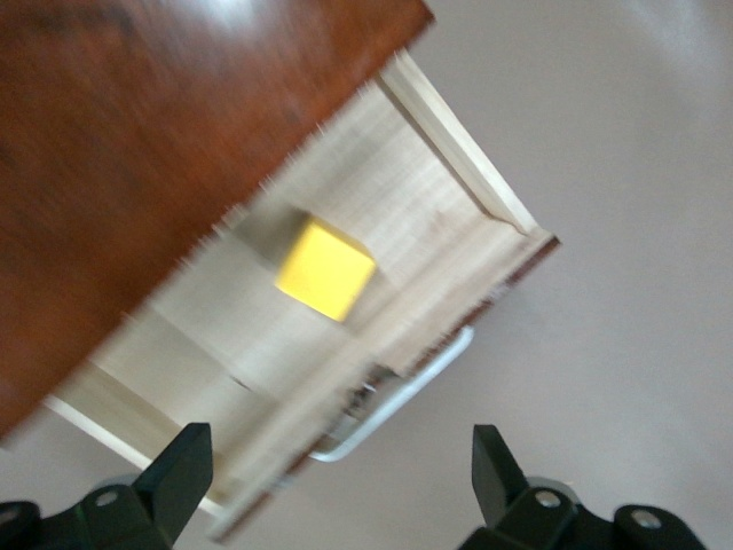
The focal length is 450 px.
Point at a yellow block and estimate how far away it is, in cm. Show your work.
Location: (326, 269)
Edge pixels: (292, 250), (361, 290)
Span in pixels = sqrt((361 - 292)**2 + (290 - 250)**2) = 80 px
True span ~ 5.8 cm
Depth = focal length * true span / span in pixels = 450 * 5.8 / 80 = 32.6 cm
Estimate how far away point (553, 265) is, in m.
0.497
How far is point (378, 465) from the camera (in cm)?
53.3
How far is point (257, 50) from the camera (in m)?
0.218
